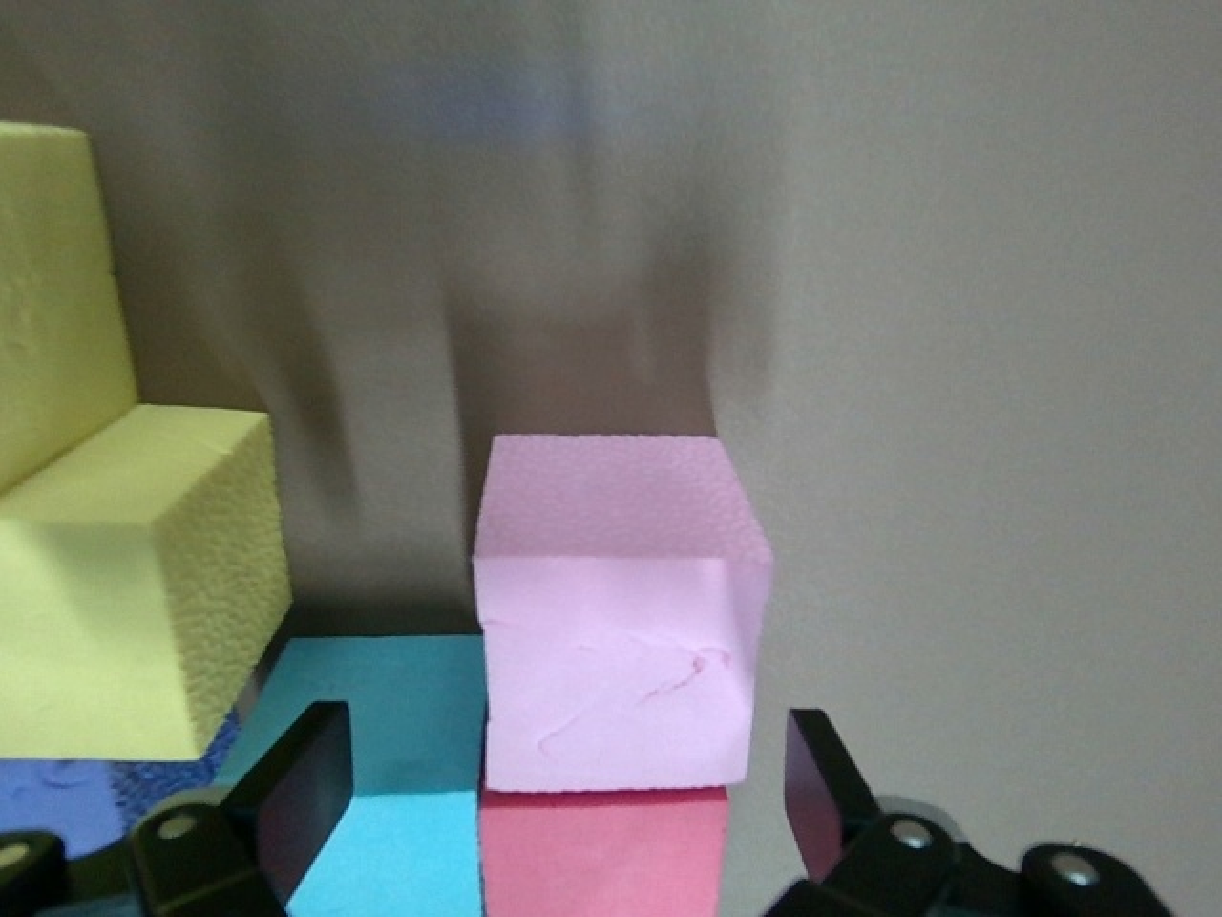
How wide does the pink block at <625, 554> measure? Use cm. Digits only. 5.6
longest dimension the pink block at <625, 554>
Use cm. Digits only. 8.4
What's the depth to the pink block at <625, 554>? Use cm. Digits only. 14.3
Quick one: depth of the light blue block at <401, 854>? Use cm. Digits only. 17.5
